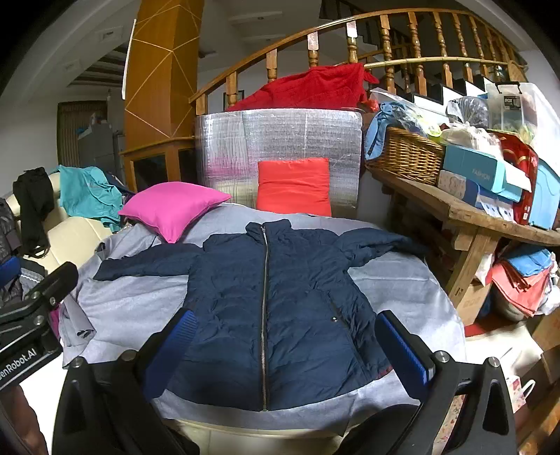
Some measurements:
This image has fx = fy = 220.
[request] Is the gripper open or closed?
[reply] The gripper is open, with its two jaws well apart.
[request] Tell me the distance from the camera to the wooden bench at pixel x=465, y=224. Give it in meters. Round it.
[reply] 0.47
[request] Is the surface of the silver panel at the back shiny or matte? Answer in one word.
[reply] Shiny
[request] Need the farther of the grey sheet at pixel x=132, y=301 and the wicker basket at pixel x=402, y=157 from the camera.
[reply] wicker basket
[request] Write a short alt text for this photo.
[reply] A navy jacket lies spread out on a grey sheet in a cluttered room with a wooden staircase railing.
